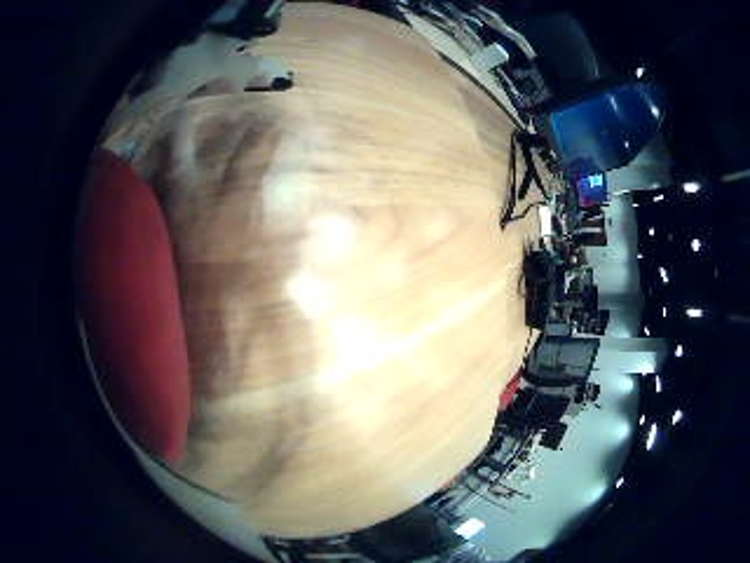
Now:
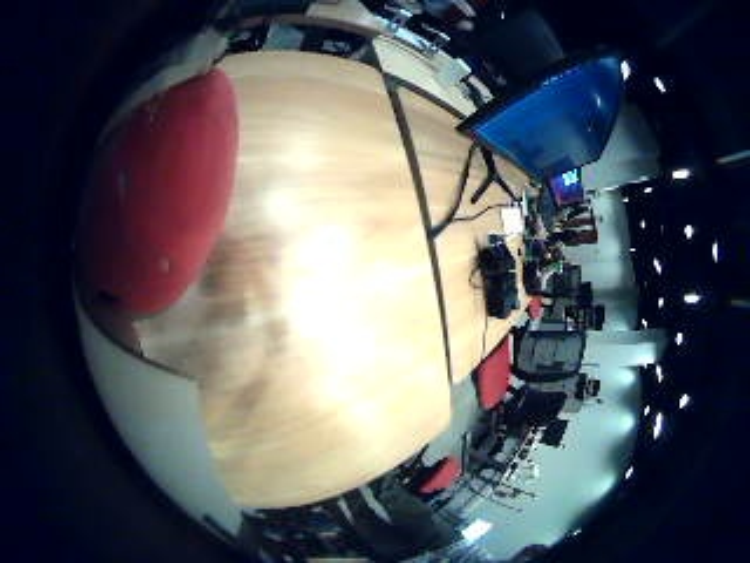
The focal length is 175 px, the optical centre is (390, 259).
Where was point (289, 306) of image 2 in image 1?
[336, 371]
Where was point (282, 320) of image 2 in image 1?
[324, 394]
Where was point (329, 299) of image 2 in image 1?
[402, 347]
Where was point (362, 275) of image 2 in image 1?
[446, 301]
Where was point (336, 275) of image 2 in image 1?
[414, 306]
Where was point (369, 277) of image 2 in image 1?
[454, 304]
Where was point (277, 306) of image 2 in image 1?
[314, 374]
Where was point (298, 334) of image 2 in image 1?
[353, 408]
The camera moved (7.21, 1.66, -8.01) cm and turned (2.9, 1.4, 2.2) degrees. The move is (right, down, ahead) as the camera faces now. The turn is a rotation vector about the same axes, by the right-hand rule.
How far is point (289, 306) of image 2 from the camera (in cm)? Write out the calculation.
Same point in image 1: (336, 371)
Lens distortion: too large to triangulate
Depth ≈ 15.6 cm
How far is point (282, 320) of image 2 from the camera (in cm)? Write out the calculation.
Same point in image 1: (324, 394)
Lens distortion: too large to triangulate
Depth ≈ 15.0 cm
